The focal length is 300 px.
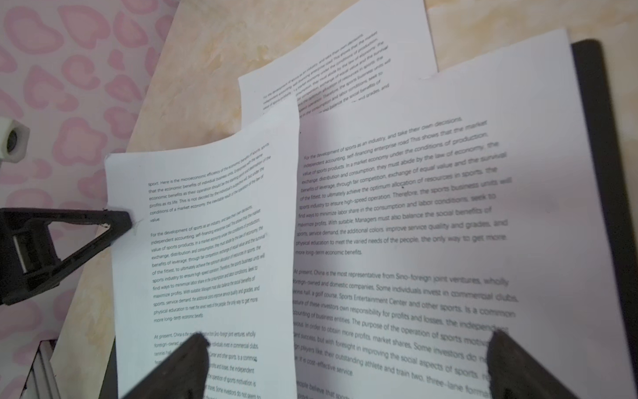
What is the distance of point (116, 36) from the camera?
0.62m

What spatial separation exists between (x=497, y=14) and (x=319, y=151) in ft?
0.47

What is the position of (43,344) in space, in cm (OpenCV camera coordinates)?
(-50.2, 24.6, 60.8)

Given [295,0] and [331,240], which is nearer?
[331,240]

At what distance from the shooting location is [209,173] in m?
0.29

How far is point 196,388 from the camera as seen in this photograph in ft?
0.31

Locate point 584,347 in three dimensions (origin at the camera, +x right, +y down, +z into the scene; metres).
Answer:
(0.104, 0.054, 0.110)

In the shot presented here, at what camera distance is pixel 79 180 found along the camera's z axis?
62.0 centimetres

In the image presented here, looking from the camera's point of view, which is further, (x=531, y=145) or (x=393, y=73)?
(x=393, y=73)

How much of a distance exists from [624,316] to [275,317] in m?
0.18

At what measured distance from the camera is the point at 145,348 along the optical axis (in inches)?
11.64

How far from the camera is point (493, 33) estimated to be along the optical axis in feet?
0.53

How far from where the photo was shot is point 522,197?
0.13m

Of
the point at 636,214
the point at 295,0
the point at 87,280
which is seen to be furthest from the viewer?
the point at 87,280

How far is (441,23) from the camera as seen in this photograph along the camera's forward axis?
185 millimetres

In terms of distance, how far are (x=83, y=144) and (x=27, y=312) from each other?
0.986 feet

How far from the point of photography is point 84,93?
0.61 metres

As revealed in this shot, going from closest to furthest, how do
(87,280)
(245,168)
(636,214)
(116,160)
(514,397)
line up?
(514,397)
(636,214)
(245,168)
(116,160)
(87,280)

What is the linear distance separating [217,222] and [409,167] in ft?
0.59

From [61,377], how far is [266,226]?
19.41 inches

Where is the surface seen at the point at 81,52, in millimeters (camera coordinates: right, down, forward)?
(-451, -266, 593)

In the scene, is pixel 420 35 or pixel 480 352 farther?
pixel 420 35

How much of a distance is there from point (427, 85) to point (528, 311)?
0.427 ft
